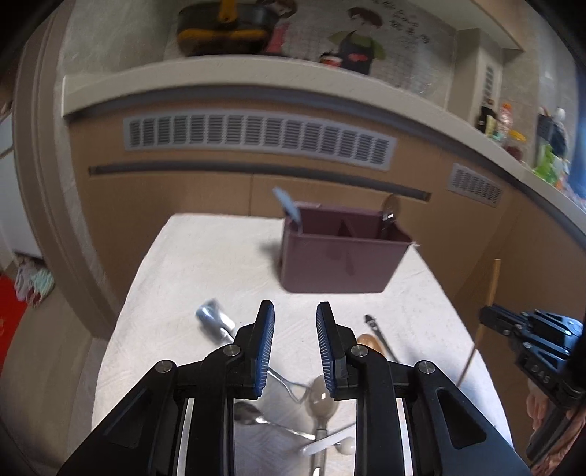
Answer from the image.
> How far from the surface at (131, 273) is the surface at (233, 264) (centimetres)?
~45.8 centimetres
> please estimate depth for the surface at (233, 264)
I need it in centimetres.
~35.4 centimetres
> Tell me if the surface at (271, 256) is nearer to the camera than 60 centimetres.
yes
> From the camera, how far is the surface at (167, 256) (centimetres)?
~33.6 centimetres
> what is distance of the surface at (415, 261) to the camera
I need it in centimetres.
~44.3 centimetres
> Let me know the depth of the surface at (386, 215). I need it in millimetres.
~343 millimetres
